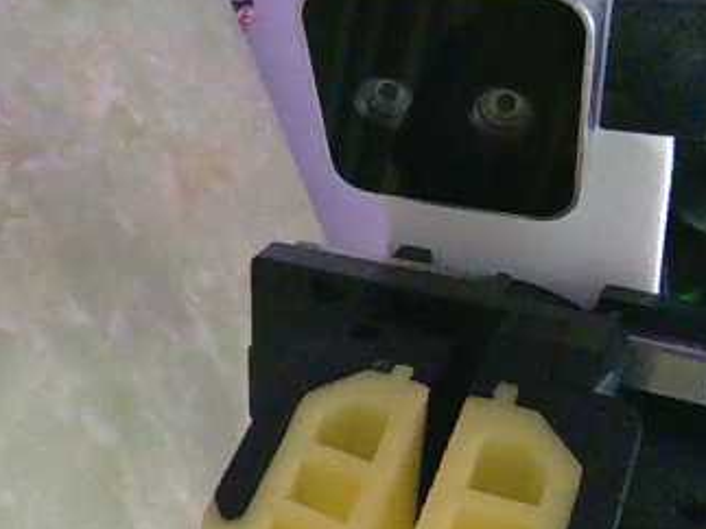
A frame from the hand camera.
| depth of the spot at pixel (27, 357) | 0.356 m |
| distance from camera to the spot at pixel (661, 337) | 0.159 m |
| the spot at pixel (339, 261) depth (from camera) | 0.169 m |
| the spot at pixel (101, 499) camera depth | 0.362 m |
| range to the spot at pixel (353, 230) | 0.829 m |
